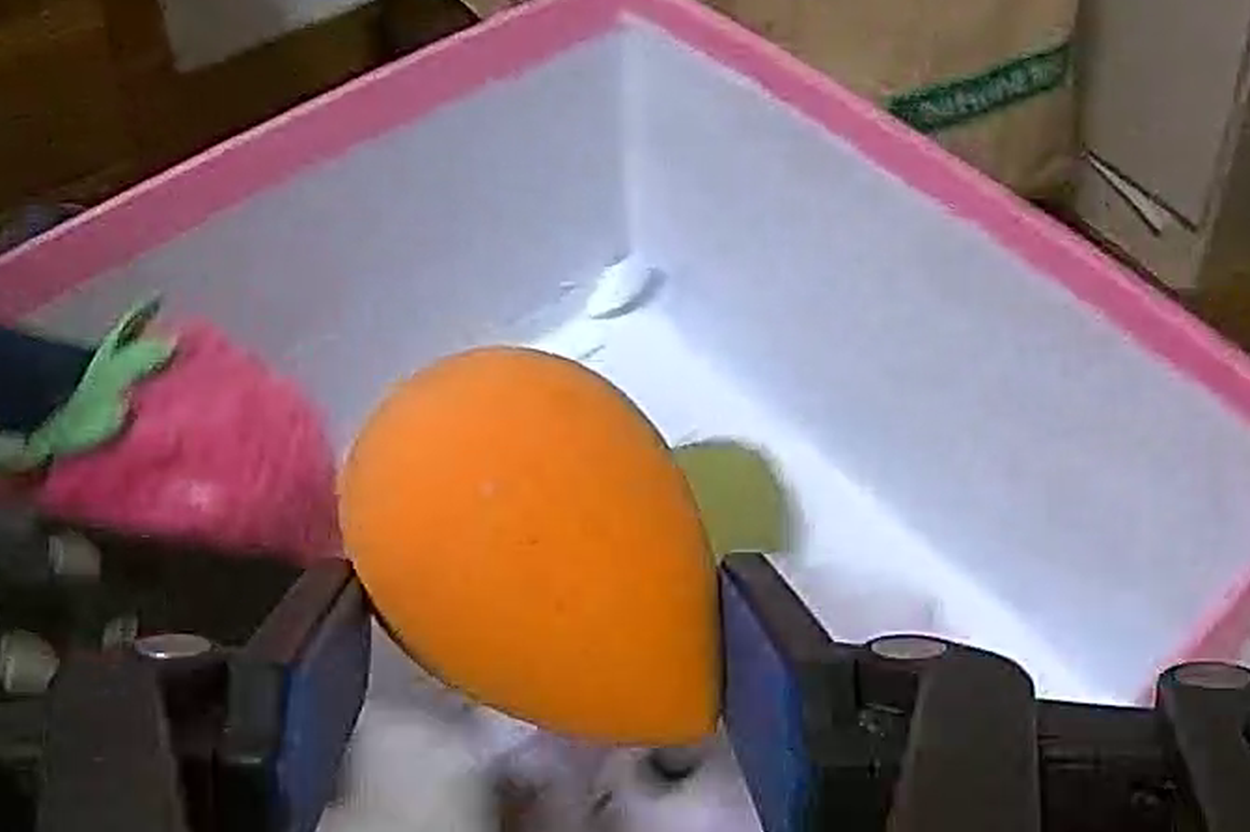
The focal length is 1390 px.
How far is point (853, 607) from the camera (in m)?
0.31
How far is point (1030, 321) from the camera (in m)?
0.26
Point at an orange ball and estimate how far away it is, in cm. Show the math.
Location: (527, 532)
Endpoints: (529, 351), (529, 721)
Span in pixels = 721 - 351 = 370 px
Physical span ≈ 3.9 cm
Distance = focal length * physical span / span in pixels = 1390 * 3.9 / 370 = 14.7 cm
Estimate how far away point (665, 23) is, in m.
0.32
